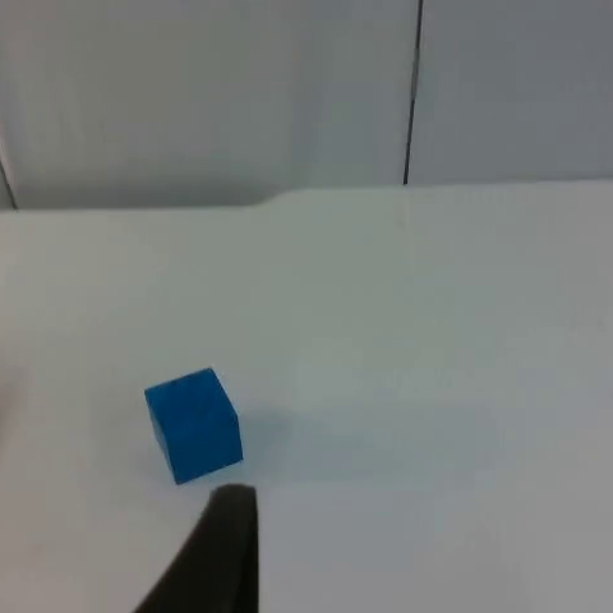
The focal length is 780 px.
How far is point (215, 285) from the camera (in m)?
0.674
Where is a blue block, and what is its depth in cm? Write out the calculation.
Location: (196, 422)
Endpoints: (178, 378), (213, 470)
Size in pixels = √((213 − 178)² + (470 − 378)²) = 98 px
Real size ≈ 6.6 cm
Depth = focal length × real size ÷ size in pixels = 780 × 6.6 ÷ 98 = 52.5 cm
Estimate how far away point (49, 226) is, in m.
0.752
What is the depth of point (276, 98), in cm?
70.9
